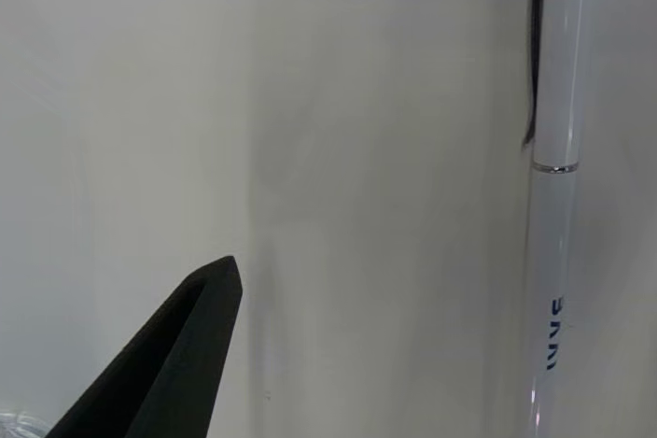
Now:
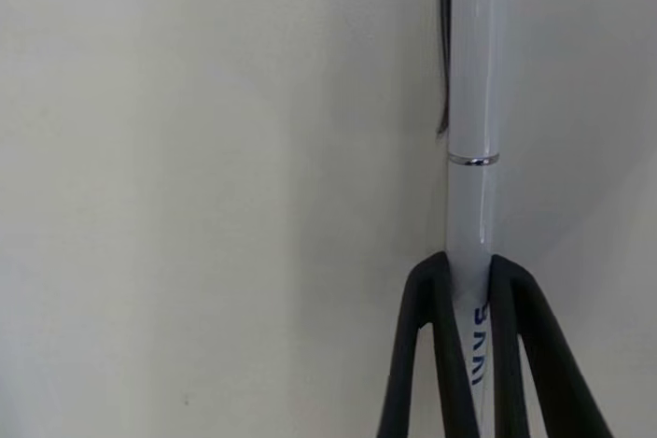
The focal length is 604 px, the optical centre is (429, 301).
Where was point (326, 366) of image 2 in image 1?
[387, 361]
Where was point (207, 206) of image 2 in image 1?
[282, 223]
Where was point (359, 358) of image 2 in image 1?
[417, 352]
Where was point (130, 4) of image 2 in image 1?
[217, 56]
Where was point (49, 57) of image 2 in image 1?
[151, 104]
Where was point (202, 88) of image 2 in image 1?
[278, 122]
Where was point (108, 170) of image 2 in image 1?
[199, 196]
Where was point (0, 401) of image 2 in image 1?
hidden
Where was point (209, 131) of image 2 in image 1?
[283, 158]
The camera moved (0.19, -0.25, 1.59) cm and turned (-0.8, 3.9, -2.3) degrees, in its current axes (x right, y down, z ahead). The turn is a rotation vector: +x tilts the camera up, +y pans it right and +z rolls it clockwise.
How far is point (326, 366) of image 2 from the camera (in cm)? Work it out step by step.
In image 1: (387, 361)
Lens distortion: small
Corrected for the turn = (387, 361) rotated by (0.8, -3.9, 2.3) degrees = (343, 350)
Disparity in x = 343 − 326 = 17 px
Pixels from centre = 343 − 429 = -86 px
Depth = (focal length × move right − pixels from centre × move ahead) / disparity = (604 × 0.19 − (-86) × 1.59) / 17 = (114.76 − (-136.74)) / 17 = 251.5 / 17 = 14.8 cm
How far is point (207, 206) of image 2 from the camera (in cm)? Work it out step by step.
In image 1: (282, 223)
Lens distortion: small
Corrected for the turn = (282, 223) rotated by (0.8, -3.9, 2.3) degrees = (241, 206)
Disparity in x = 241 − 207 = 34 px
Pixels from centre = 241 − 429 = -188 px
Depth = (focal length × move right − pixels from centre × move ahead) / disparity = (604 × 0.19 − (-188) × 1.59) / 34 = (114.76 − (-298.92)) / 34 = 413.68 / 34 = 12.2 cm
